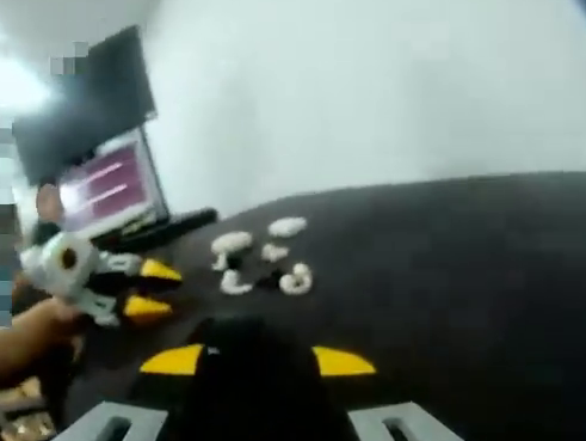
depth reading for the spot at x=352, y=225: 14 inches
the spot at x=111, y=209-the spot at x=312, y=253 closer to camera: The spot at x=312, y=253
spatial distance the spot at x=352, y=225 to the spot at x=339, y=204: 6 inches
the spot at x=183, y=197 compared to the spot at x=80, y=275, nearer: The spot at x=80, y=275
